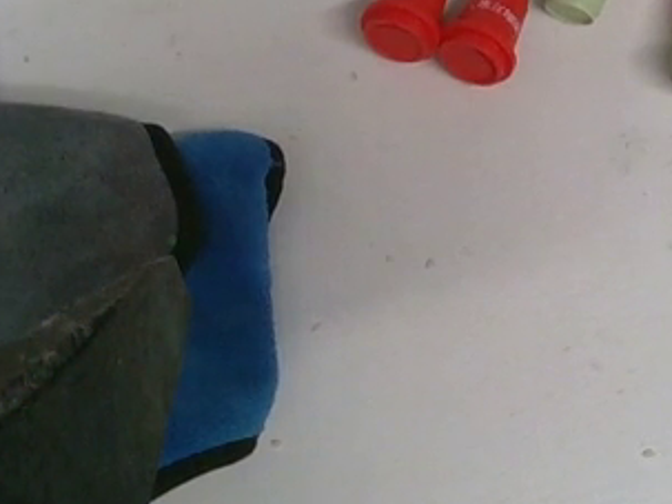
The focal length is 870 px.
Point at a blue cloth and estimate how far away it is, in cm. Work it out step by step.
Position in the image: (220, 289)
Opposite edges: (216, 467), (232, 132)
Span in pixels = sqrt((232 - 216)^2 + (467 - 132)^2) = 335 px
Physical span ≈ 13.2 cm
Distance from the camera = focal length * physical span / span in pixels = 870 * 13.2 / 335 = 34.3 cm
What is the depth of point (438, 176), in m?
0.384
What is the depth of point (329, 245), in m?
0.373
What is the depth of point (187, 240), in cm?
32.7
